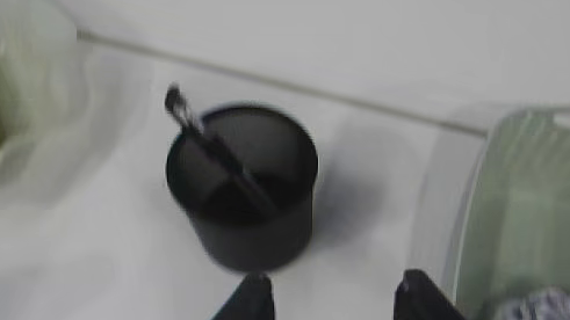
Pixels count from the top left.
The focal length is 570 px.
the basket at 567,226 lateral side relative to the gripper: right
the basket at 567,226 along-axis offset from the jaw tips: 25.3 cm
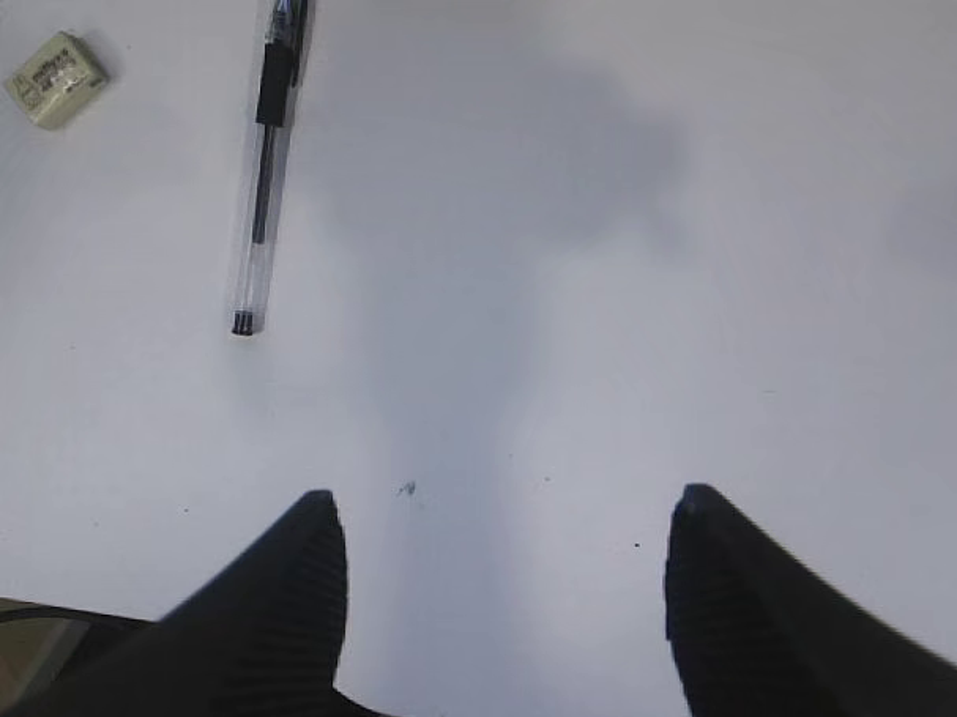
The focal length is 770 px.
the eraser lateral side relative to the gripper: left
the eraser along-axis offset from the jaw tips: 22.0 cm
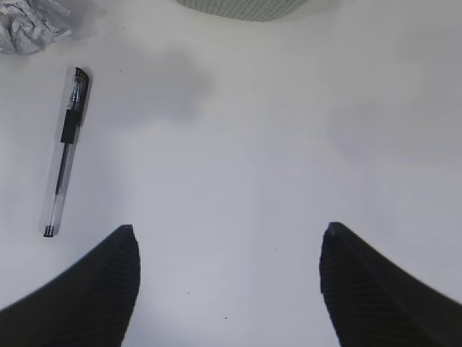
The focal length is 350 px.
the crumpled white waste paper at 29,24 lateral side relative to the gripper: left
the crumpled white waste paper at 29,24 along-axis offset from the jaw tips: 20.8 cm
